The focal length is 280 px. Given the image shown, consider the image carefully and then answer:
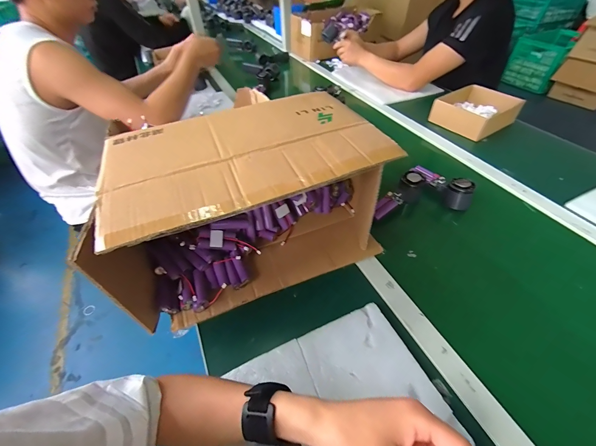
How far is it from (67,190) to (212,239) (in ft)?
2.297

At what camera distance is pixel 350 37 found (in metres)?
1.161

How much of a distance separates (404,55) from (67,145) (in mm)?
1369

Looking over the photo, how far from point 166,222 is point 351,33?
1216mm

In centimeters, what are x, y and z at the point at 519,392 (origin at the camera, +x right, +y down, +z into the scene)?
(36.7, 28.1, 45.7)

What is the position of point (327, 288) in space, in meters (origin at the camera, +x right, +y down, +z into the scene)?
(0.052, 0.115, 0.483)

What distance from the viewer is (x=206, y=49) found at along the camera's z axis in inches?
32.82

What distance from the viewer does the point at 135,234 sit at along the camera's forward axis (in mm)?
306

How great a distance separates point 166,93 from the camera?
0.767 m

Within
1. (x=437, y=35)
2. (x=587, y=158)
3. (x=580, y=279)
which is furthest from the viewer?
(x=437, y=35)

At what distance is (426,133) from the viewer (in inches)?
36.28

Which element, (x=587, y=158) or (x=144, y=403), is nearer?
(x=144, y=403)

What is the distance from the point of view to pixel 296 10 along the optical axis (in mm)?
1349

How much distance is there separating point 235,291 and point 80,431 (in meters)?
0.275

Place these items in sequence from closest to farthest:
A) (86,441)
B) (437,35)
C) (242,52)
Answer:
(86,441) < (437,35) < (242,52)

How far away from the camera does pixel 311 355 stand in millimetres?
403

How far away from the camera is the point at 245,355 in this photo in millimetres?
415

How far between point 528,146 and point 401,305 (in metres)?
0.682

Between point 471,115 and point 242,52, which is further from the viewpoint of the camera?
point 242,52

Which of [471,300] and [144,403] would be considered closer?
[144,403]

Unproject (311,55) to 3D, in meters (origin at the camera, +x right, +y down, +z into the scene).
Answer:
(0.067, -0.820, 1.348)

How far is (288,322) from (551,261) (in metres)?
0.494

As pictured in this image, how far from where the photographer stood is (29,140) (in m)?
0.759
